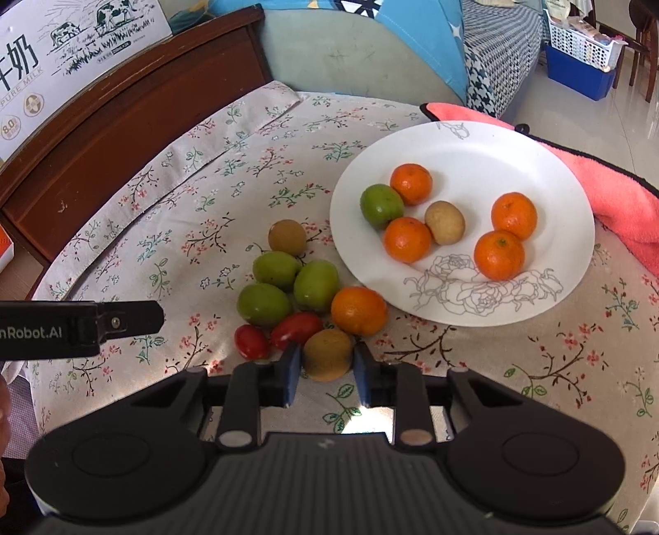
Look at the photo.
Where in the image can you see the white plate?
453,156
At which pixel can you see a brown round kiwi, and how far away, in cm?
328,354, 13.6 cm
I'm checking: pixel 109,382 further than 14 cm from the camera?
yes
Check whether the camera can see a flowered cloth.
yes
